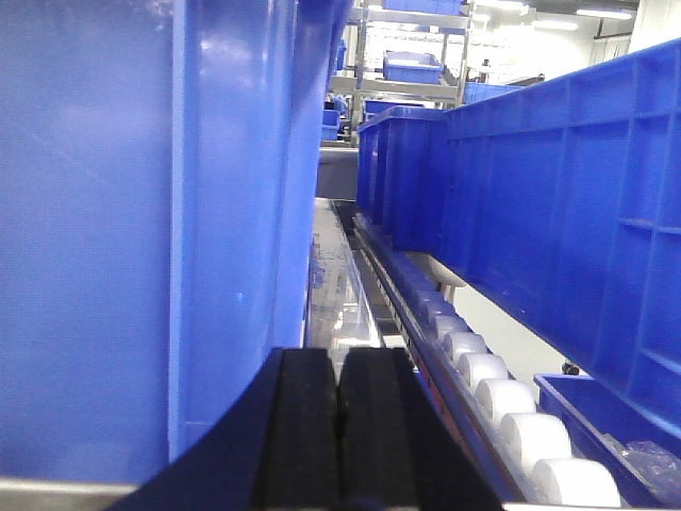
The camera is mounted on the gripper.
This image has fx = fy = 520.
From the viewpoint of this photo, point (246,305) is 176 millimeters away.
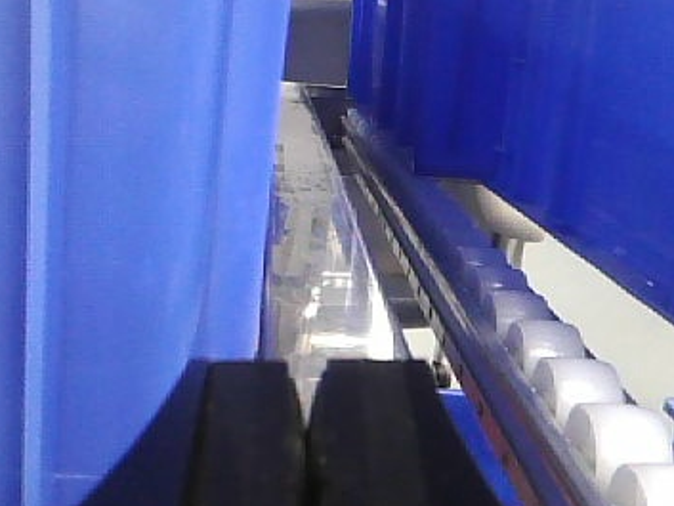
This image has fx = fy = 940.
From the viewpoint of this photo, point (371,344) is 334 millimeters away.
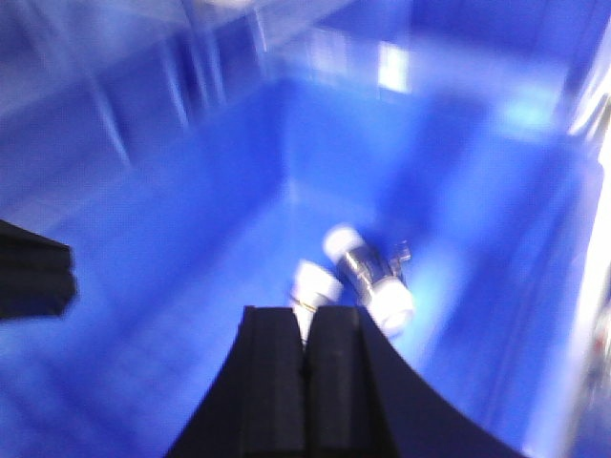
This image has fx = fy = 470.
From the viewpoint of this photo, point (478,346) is 398 millimeters away.
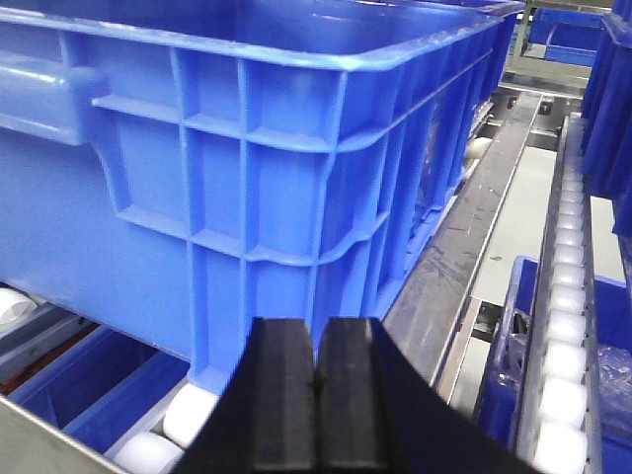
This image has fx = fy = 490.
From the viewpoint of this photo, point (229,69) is 166 millimeters away.
